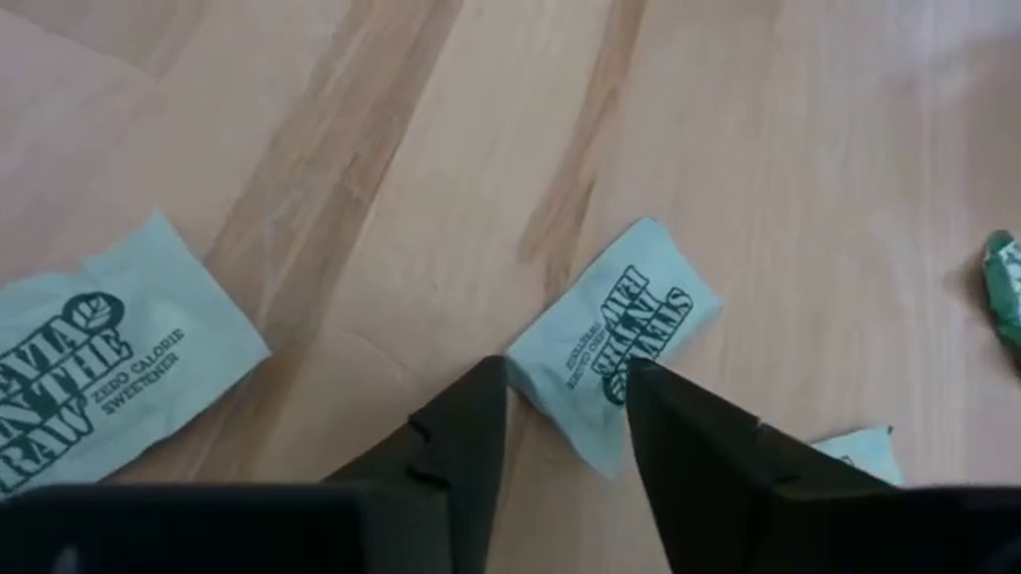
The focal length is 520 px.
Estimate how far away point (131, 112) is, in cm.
9.3
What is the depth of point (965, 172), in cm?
18.9
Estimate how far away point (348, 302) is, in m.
0.101
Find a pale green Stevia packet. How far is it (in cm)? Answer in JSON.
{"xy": [130, 340], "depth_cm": 8.6}
